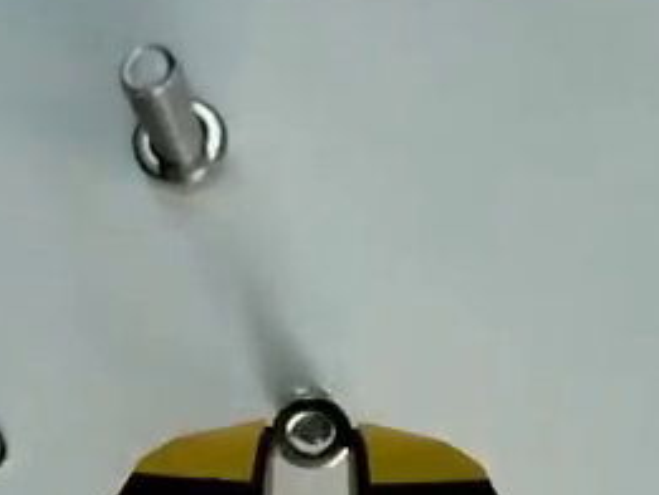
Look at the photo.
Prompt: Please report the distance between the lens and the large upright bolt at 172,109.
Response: 15.5 cm

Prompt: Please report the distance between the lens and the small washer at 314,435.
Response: 12.6 cm

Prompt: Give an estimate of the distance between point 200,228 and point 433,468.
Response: 14.1 cm

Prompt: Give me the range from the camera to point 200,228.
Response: 20.3 cm

